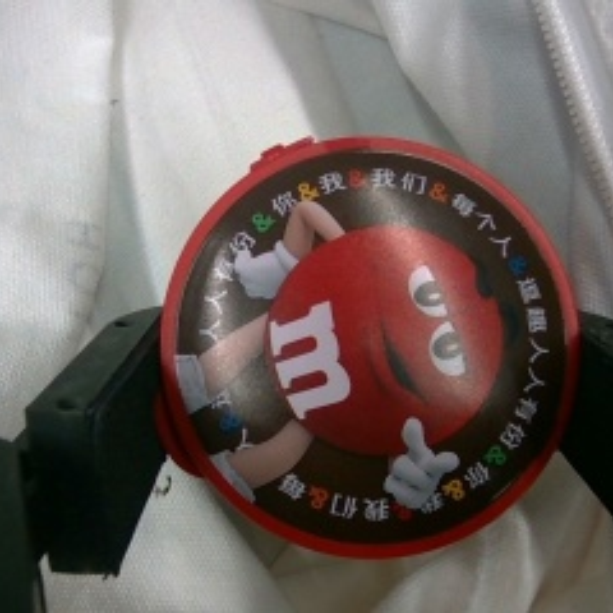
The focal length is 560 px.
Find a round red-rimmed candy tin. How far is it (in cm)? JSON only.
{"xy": [371, 328], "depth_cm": 7.4}
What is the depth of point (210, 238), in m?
0.076
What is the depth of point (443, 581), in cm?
11.4
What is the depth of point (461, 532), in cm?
7.5
